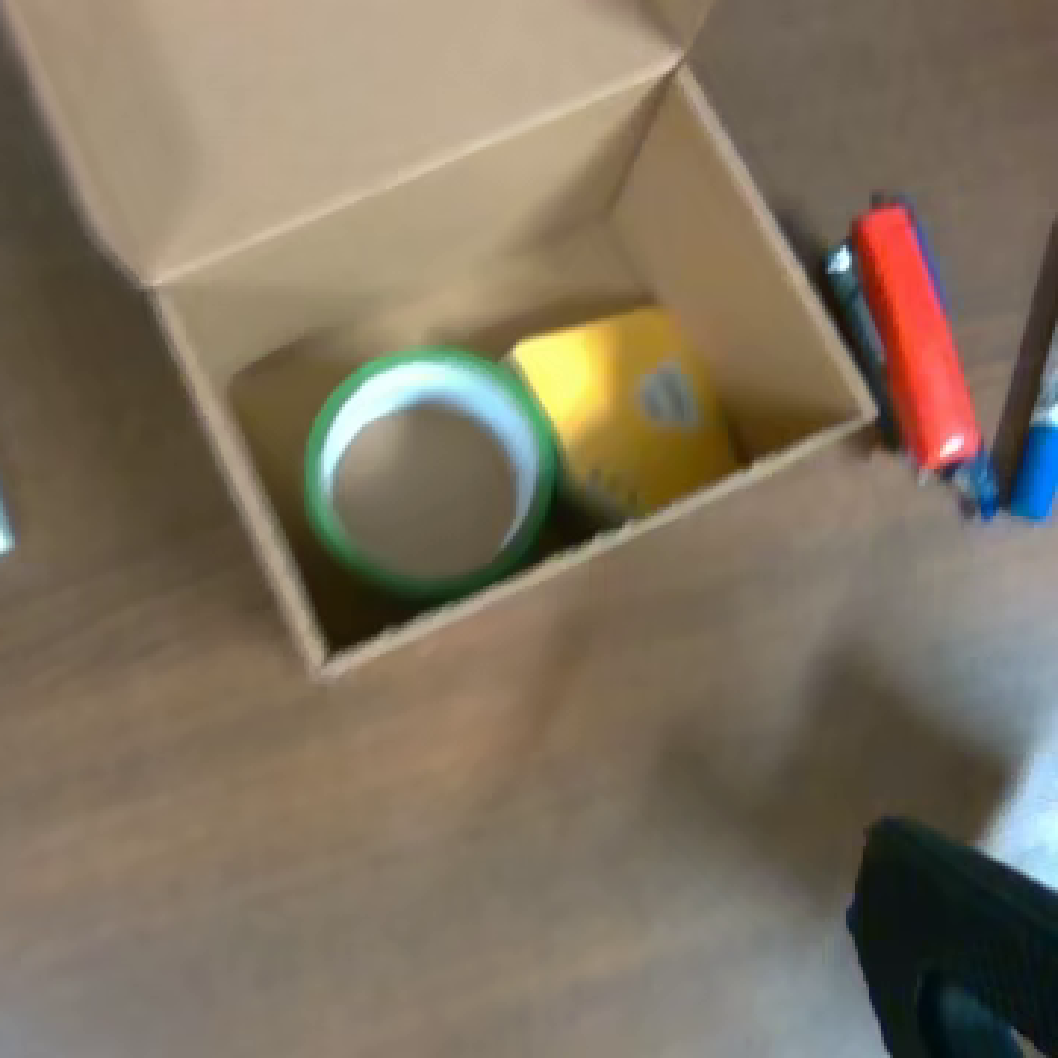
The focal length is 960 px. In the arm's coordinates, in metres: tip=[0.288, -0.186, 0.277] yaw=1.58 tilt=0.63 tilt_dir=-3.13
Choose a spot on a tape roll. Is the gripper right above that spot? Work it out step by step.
Tape roll: pixel (434, 378)
Where the gripper would land: (396, 741)
Offset right in the picture ≈ 0.013 m
Offset up in the picture ≈ 0.136 m
Picture right, in the arm's axes = (cos(yaw), sin(yaw)) = (cos(1.58), sin(1.58)) = (-0.009, 1.000)
Picture up, in the arm's axes = (-sin(yaw), cos(yaw)) = (-1.000, -0.009)
Move = offset right * picture right + offset up * picture up = 0.013 * (-0.009, 1.000) + 0.136 * (-1.000, -0.009) = (-0.136, 0.012) m
Goal = tip + move = (0.288, -0.186) + (-0.136, 0.012) = (0.152, -0.174) m
Length of the move = sqrt((-0.136)^2 + 0.012^2) = 0.137 m
Lined up (within 0.02 m)? 0.137 >= 0.02, so no
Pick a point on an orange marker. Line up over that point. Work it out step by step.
Orange marker: pixel (932, 399)
Where the gripper would land: (396, 741)
Offset right in the picture ≈ 0.205 m
Offset up in the picture ≈ 0.130 m
Picture right, in the arm's axes = (cos(yaw), sin(yaw)) = (cos(1.58), sin(1.58)) = (-0.009, 1.000)
Picture up, in the arm's axes = (-sin(yaw), cos(yaw)) = (-1.000, -0.009)
Move = offset right * picture right + offset up * picture up = 0.205 * (-0.009, 1.000) + 0.130 * (-1.000, -0.009) = (-0.132, 0.204) m
Goal = tip + move = (0.288, -0.186) + (-0.132, 0.204) = (0.156, 0.018) m
Length of the move = sqrt((-0.132)^2 + 0.204^2) = 0.243 m
Lined up before the move (within 0.02 m)? 0.243 >= 0.02, so no
